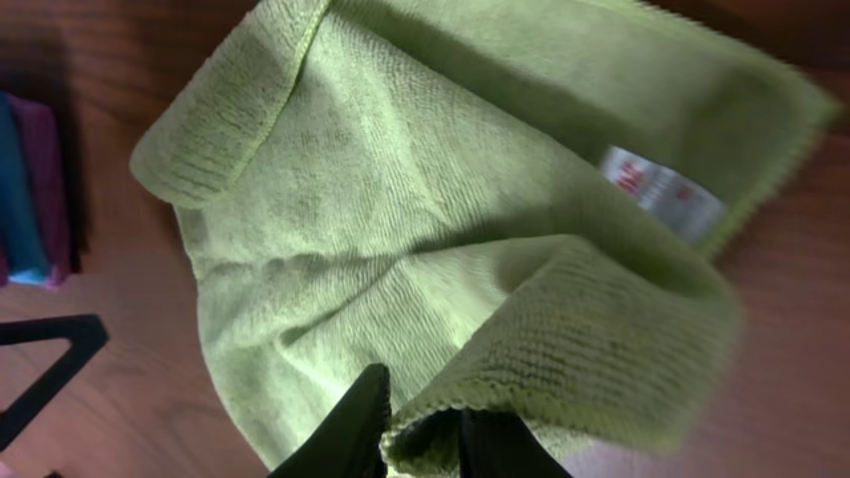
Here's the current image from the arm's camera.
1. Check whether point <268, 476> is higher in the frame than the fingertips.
no
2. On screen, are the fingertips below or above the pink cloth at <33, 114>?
below
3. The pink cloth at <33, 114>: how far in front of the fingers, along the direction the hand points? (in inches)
8.5in
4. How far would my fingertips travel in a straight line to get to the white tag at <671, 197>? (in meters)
0.092m
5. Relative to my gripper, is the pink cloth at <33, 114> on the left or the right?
left
